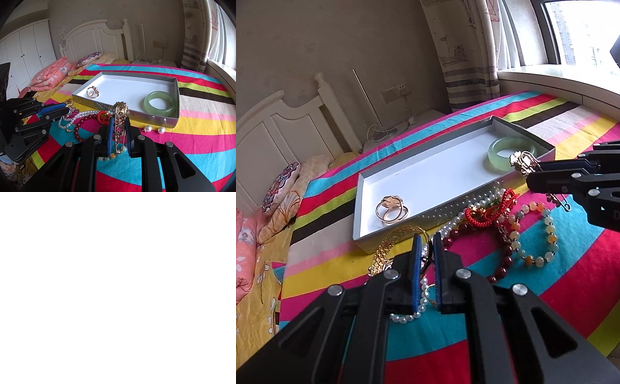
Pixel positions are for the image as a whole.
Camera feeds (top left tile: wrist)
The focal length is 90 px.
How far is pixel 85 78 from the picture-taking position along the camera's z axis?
432 mm

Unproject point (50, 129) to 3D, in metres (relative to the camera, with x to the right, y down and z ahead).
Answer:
(-0.195, 0.091, 0.195)

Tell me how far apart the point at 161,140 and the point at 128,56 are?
1.133 meters

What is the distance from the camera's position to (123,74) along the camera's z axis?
33.2 cm

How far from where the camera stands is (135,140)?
7.3cm

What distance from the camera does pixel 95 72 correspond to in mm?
477

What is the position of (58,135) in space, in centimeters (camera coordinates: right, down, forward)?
(-15.1, 9.6, 17.7)

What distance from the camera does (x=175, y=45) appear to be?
782mm

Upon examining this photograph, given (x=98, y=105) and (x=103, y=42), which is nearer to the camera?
(x=98, y=105)

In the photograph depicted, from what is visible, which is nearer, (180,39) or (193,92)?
(193,92)

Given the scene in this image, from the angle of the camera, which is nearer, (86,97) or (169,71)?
(86,97)

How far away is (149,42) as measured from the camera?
90.4 centimetres

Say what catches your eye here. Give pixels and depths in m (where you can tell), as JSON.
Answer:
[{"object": "grey tray", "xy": [171, 120], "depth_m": 0.139}, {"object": "gold brooch pin", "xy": [121, 118], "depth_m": 0.117}, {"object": "folded pink quilt", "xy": [48, 76], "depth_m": 0.832}, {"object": "white headboard", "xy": [94, 38], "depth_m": 1.102}, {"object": "gold ring", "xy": [92, 92]}, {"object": "green jade bangle", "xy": [160, 103]}]

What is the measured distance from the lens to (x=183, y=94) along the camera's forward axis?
22.4cm

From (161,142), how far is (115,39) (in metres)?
1.222

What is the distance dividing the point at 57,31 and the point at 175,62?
2318mm

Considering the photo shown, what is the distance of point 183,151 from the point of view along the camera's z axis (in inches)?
4.21

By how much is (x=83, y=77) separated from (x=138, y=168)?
463 millimetres
